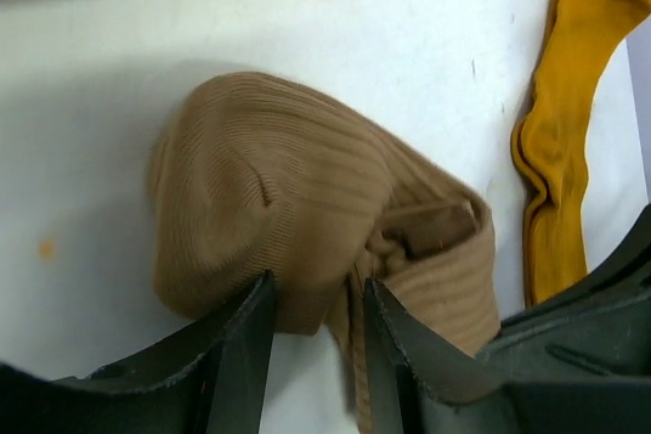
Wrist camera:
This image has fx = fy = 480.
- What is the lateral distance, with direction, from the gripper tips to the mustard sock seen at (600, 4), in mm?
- Right 186mm.
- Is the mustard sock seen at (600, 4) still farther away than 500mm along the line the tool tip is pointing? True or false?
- False.
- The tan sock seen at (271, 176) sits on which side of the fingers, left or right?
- Left.
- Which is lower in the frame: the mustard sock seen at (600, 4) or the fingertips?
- The fingertips.
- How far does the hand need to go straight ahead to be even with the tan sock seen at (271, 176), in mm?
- 21mm.
